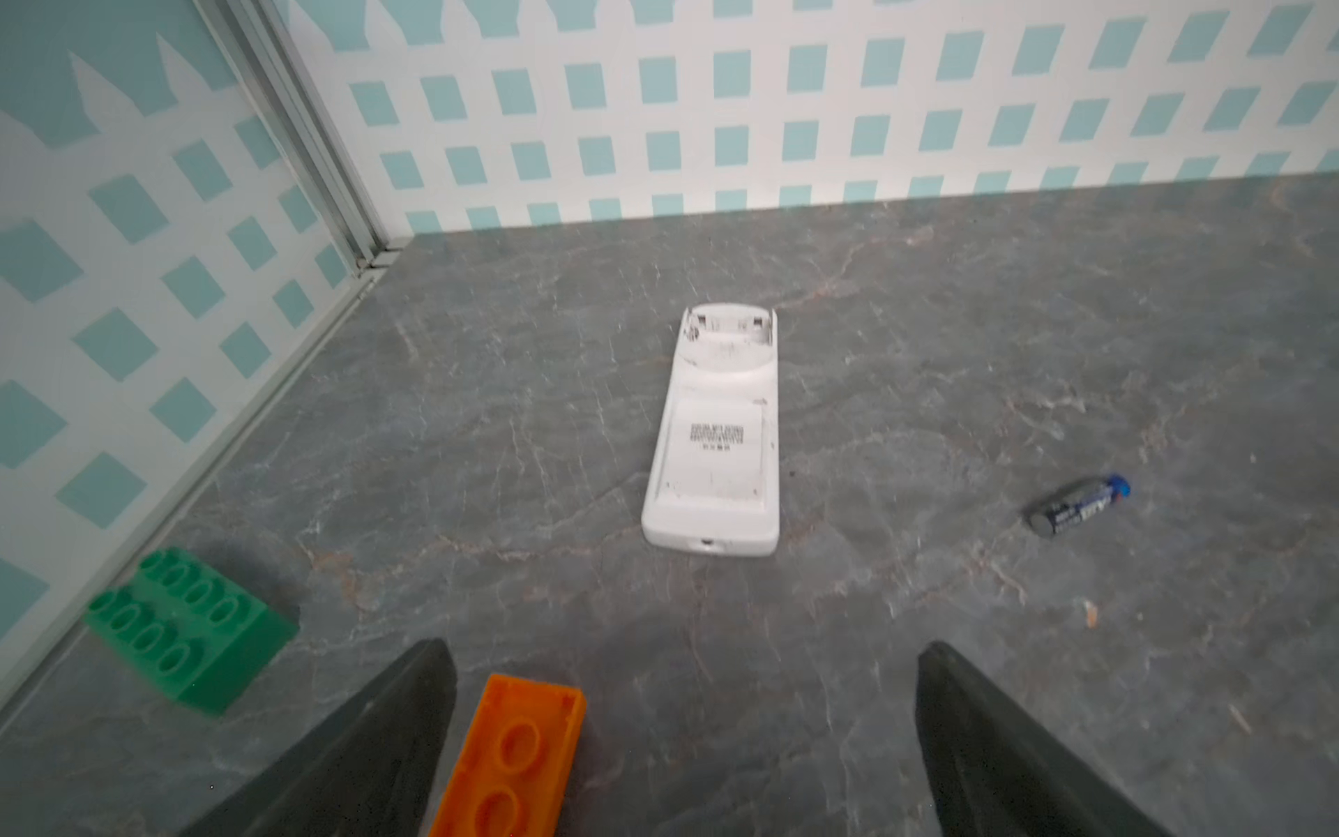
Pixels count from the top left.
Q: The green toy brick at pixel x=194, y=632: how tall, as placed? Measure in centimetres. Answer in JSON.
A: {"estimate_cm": 2.4}
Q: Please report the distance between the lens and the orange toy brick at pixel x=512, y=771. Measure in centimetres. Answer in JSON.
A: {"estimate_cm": 13.4}
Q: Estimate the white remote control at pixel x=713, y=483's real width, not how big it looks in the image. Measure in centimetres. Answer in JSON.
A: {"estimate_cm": 5.4}
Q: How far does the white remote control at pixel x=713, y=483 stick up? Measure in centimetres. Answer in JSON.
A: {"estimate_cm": 1.9}
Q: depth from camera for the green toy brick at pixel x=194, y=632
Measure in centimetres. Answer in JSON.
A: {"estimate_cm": 16.3}
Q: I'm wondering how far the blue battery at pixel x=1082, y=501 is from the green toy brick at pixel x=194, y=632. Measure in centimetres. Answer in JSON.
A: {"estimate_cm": 33.5}
